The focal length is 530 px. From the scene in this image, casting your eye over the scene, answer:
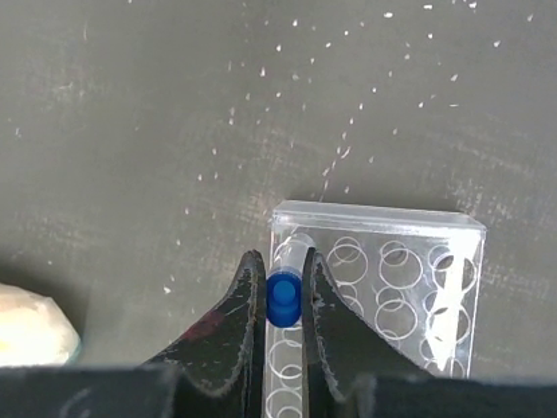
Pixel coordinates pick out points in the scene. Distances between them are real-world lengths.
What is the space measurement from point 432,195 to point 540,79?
0.204 ft

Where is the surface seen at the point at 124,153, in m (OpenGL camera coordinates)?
(-0.066, 0.024, -0.229)

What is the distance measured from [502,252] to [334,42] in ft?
0.361

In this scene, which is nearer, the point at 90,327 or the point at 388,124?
the point at 388,124

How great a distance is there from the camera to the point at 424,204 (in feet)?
0.704

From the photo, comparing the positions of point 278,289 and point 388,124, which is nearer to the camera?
point 278,289

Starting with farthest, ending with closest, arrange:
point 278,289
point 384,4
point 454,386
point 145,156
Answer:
point 145,156
point 384,4
point 278,289
point 454,386

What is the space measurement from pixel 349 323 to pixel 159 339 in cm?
16.2

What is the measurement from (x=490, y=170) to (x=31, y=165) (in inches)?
7.75

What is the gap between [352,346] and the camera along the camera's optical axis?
8.4 centimetres

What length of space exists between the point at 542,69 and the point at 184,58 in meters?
0.145

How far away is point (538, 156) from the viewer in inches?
8.10

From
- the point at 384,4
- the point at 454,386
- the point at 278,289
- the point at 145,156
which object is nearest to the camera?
the point at 454,386

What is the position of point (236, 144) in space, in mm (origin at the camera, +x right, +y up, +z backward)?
(-17, 27, -222)

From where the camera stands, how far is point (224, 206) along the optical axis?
0.226 meters

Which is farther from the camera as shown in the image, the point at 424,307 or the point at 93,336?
the point at 93,336

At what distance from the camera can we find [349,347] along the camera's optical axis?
3.29 inches

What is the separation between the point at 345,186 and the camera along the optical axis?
218mm

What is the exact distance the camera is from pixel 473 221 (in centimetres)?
21.3

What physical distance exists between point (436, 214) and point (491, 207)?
0.88 inches

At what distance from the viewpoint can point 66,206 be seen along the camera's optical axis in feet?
0.775

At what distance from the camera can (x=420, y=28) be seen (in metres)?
0.206

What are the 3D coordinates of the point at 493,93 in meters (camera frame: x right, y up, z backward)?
(0.086, 0.046, -0.205)
